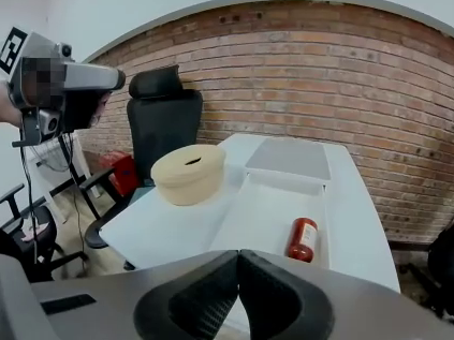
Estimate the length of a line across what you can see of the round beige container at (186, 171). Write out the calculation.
Real size ≈ 18.4 cm
Opposite edges: (158, 190), (224, 159)
Size in pixels = √((224 − 158)² + (190 − 159)²) = 73 px
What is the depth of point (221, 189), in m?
0.45
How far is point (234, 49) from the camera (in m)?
0.73
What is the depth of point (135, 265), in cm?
24.6
